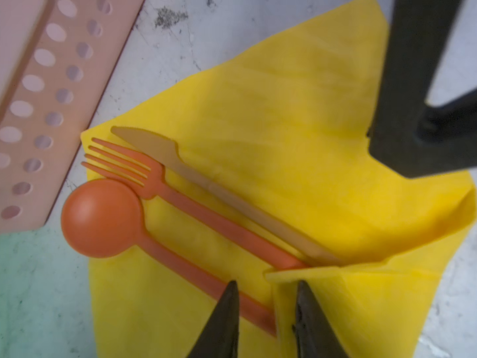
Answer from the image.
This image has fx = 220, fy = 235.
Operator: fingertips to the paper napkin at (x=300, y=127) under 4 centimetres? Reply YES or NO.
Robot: NO.
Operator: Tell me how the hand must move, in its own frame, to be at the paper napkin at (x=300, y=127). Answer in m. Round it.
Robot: Move 0.02 metres to the right, 0.05 metres up and 0.05 metres forward.
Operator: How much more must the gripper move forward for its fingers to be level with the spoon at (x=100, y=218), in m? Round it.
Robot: Estimated 0.04 metres.
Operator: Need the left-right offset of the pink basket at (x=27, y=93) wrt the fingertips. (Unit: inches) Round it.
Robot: 5 inches to the left or so.
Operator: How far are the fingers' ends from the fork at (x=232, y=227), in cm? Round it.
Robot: Close to 3 centimetres.
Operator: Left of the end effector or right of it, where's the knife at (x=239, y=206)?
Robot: I'm going with left.
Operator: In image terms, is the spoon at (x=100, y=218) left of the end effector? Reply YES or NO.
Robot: YES.
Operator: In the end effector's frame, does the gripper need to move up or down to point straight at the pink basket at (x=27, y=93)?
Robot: In the gripper frame, the vertical direction toward the pink basket at (x=27, y=93) is up.
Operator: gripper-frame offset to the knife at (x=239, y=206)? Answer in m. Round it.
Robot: The hand-frame displacement from the fingertips to the knife at (x=239, y=206) is 0.01 metres to the left, 0.02 metres up and 0.03 metres forward.
